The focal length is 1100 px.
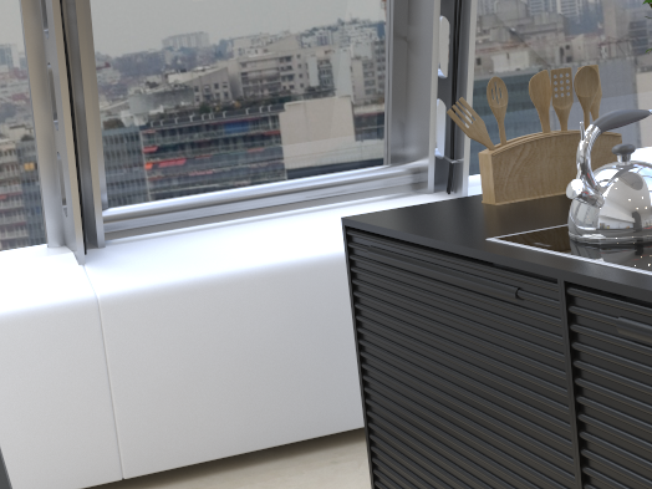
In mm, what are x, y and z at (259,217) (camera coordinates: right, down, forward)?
(-234, -96, 3861)

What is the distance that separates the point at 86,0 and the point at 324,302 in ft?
4.00

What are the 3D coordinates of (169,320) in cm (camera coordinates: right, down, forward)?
(-48, 23, 336)

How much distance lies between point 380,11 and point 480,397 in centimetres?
196

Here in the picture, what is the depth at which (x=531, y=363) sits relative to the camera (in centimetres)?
202

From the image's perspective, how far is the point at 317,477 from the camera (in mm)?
3390

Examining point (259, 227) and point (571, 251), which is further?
point (259, 227)

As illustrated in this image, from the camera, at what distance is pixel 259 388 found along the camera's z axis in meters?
3.49

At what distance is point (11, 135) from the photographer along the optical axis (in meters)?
3.51

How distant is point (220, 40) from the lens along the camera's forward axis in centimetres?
366

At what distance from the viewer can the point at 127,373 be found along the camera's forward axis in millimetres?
3327

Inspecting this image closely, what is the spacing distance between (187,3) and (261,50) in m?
0.32

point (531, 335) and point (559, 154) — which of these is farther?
point (559, 154)

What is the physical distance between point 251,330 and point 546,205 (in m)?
1.20

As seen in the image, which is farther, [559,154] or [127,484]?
[127,484]

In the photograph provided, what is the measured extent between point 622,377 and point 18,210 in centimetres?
239

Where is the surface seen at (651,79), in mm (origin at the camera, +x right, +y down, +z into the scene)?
(1249, -641, 4403)

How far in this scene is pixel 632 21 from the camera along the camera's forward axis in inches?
168

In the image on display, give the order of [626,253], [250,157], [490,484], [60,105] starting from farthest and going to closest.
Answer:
1. [250,157]
2. [60,105]
3. [490,484]
4. [626,253]

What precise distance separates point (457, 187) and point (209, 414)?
120cm

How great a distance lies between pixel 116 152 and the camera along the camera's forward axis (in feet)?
12.0

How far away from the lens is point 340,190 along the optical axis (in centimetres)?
390

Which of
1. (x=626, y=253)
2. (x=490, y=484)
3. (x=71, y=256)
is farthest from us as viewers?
(x=71, y=256)
